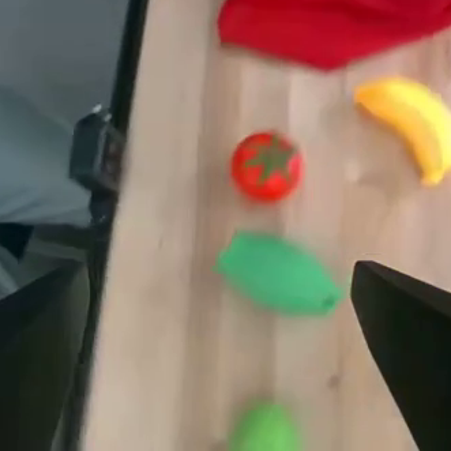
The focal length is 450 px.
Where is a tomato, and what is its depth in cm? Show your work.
Pixel: (267, 160)
Opposite edges: (241, 142), (290, 191)
Size in the image = sqrt((290 - 241)^2 + (191 - 142)^2) = 69 px
Physical size ≈ 5.2 cm
Depth = focal length * physical size / size in the image = 450 * 5.2 / 69 = 33.9 cm
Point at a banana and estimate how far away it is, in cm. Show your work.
Pixel: (394, 97)
Opposite edges: (400, 133), (441, 100)
Size in the image = sqrt((441 - 400)^2 + (133 - 100)^2) = 53 px
Physical size ≈ 3.8 cm
Depth = focal length * physical size / size in the image = 450 * 3.8 / 53 = 32.3 cm
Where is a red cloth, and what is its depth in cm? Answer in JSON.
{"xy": [319, 12], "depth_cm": 39.5}
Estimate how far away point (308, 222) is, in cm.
35.7
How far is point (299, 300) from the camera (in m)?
0.303
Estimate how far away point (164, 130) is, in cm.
40.0
